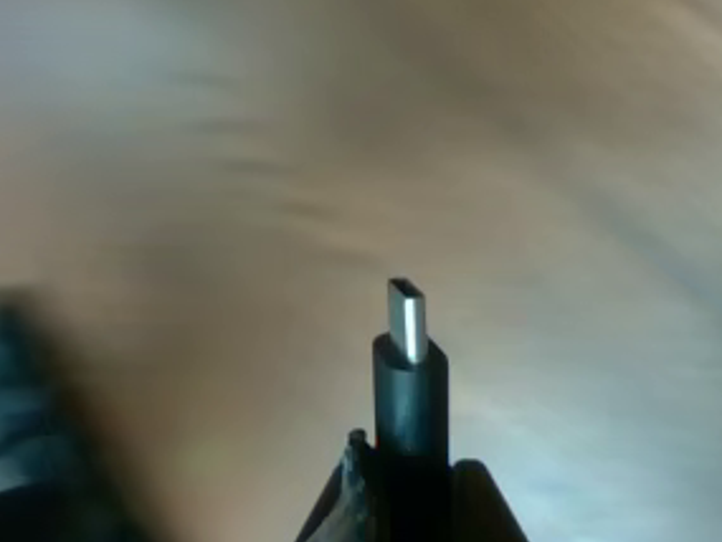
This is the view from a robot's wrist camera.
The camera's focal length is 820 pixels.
[request] Relative to the camera, is point (x=401, y=391) nearer than point (x=416, y=277)?
[reply] yes
[request] Relative to the camera, is point (x=599, y=145) nearer than point (x=267, y=46)?
[reply] yes
[request] Relative to the camera, is point (x=571, y=3) nearer than point (x=72, y=517)?
[reply] yes
[request] I'd like the distance from the camera to point (x=49, y=112).
[reply] Point (x=49, y=112) sits about 19.3 inches away.
